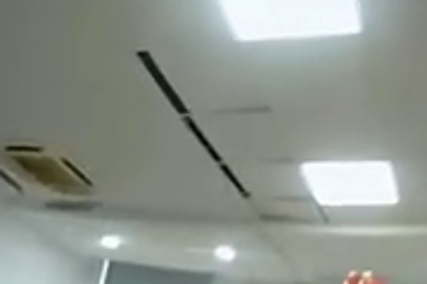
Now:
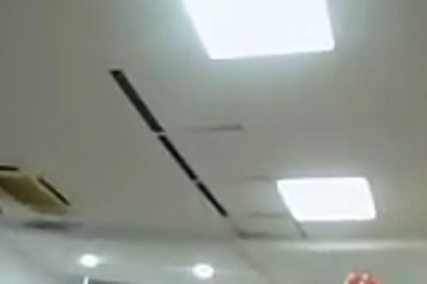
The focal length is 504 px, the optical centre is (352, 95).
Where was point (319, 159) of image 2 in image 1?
[343, 143]
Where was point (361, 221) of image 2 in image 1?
[384, 206]
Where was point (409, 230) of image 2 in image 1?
out of view
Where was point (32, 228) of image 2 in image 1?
[53, 208]
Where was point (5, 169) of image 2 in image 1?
[29, 149]
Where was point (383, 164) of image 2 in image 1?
[406, 150]
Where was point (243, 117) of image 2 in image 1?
[268, 99]
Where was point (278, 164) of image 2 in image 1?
[303, 147]
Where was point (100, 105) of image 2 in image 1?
[126, 86]
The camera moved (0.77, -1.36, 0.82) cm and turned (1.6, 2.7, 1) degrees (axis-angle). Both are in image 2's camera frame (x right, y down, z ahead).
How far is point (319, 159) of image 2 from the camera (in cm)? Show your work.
Match in image 1: (343, 143)
Lens distortion: small
With the camera's turn undone = (343, 143) rotated by (-1.6, -2.7, -1) degrees = (320, 158)
Disparity in x = 320 − 319 = 1 px, too small to triangulate
Estimated depth ≈ 305.5 cm
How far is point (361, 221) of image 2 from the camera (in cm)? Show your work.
Match in image 1: (384, 206)
Lens distortion: small
With the camera's turn undone = (384, 206) rotated by (-1.6, -2.7, -1) degrees = (362, 220)
Disparity in x = 362 − 361 = 1 px, too small to triangulate
Estimated depth ≈ 377.4 cm
